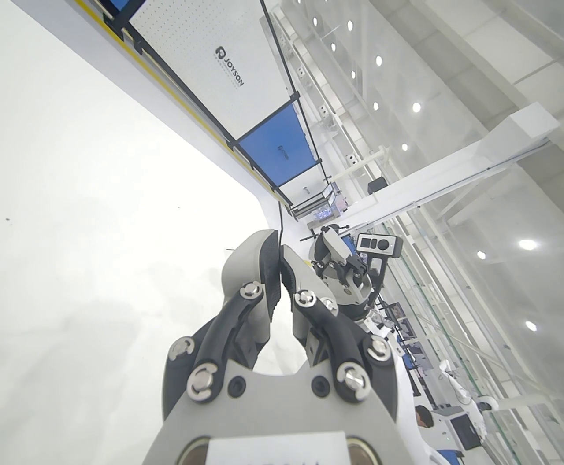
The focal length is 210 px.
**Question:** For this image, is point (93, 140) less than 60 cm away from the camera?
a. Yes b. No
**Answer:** a

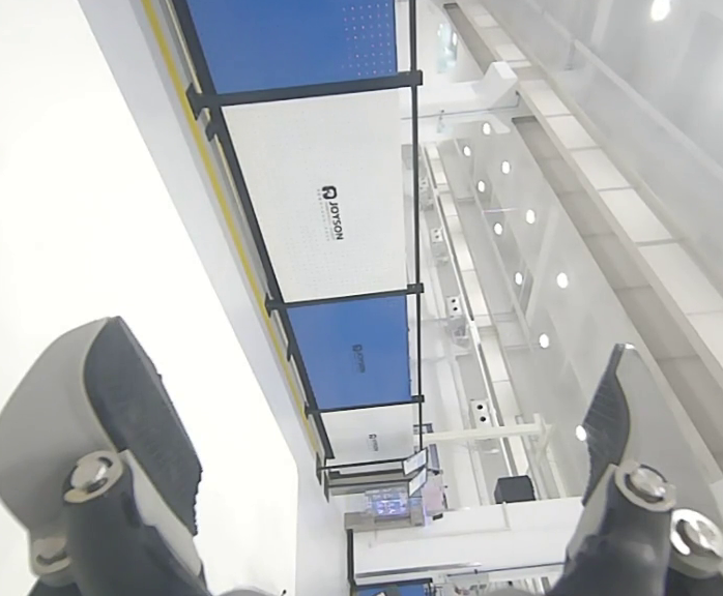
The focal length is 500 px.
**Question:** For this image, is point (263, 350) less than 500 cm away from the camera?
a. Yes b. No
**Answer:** a

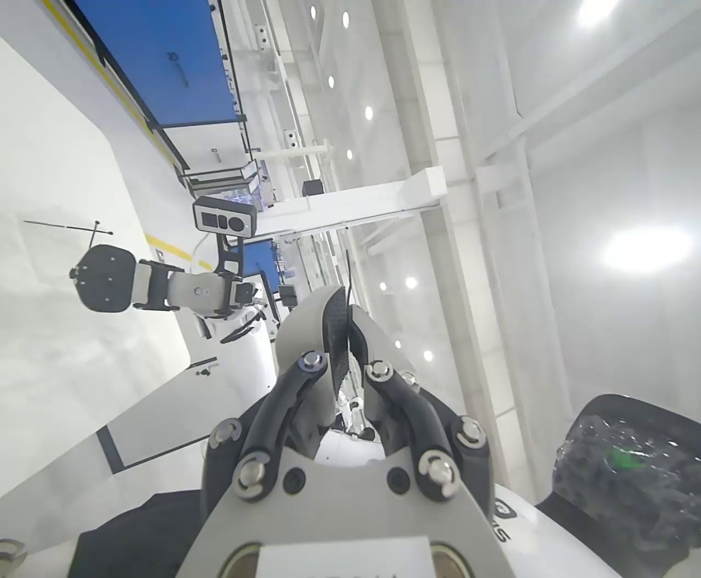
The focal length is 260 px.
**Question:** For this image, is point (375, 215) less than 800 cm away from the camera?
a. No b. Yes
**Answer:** b

